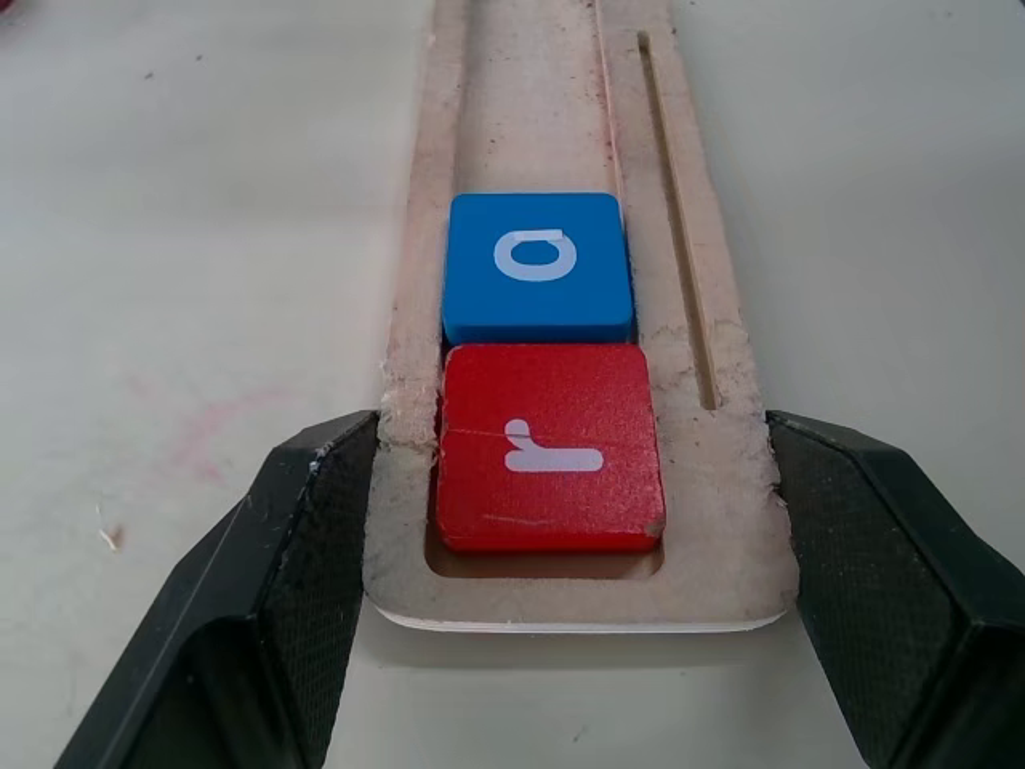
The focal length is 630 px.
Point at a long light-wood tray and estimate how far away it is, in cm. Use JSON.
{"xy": [553, 95], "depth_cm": 13.2}
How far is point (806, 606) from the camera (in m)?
0.086
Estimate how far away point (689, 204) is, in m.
0.116
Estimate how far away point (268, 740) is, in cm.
6.4
